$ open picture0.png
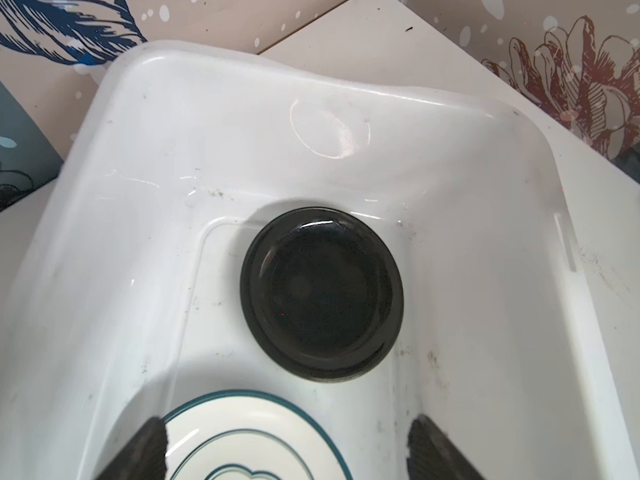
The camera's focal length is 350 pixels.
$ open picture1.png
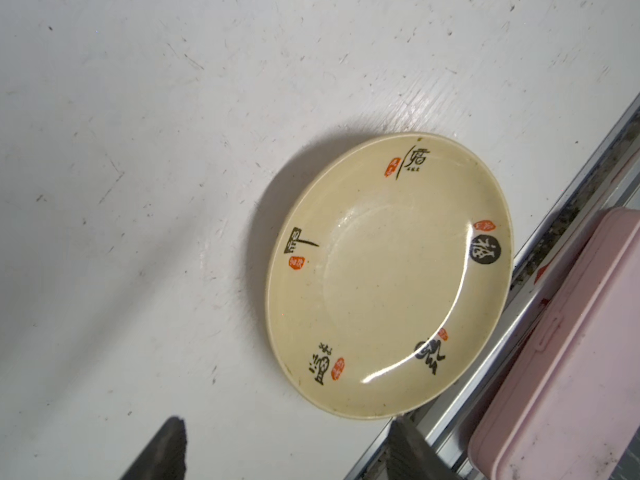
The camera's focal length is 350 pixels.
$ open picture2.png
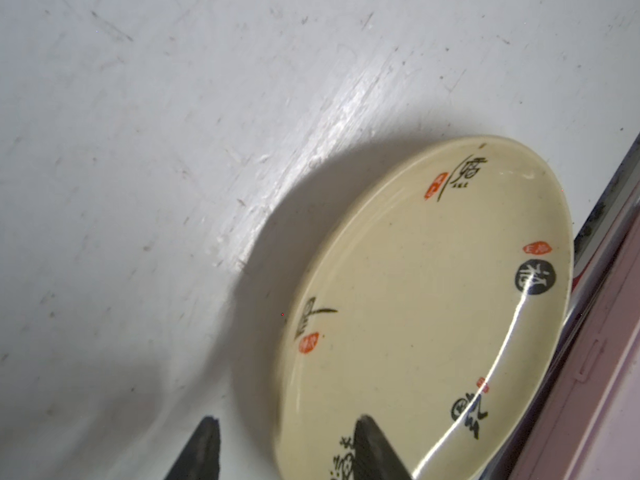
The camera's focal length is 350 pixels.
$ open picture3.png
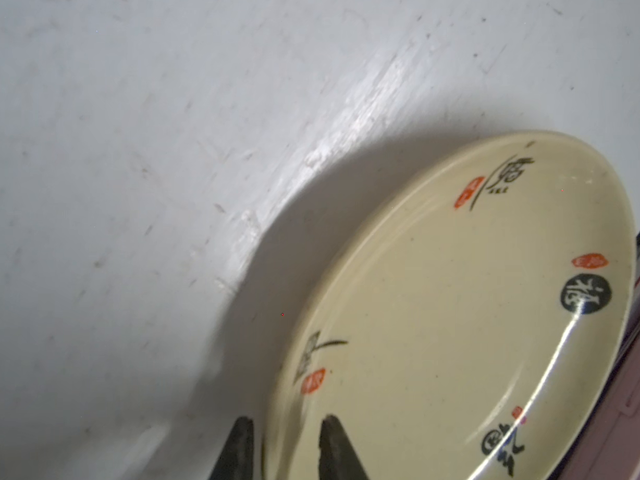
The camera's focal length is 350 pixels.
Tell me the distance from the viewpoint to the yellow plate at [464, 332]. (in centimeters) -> Depth: 13.0cm.
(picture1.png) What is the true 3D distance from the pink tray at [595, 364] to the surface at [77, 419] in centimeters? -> Looks like 30.6cm.
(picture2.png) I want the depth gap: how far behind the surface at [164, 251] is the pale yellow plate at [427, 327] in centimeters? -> by 6.1cm
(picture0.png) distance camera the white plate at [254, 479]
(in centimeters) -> Estimated at 25.9cm.
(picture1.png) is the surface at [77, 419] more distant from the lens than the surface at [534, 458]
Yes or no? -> no
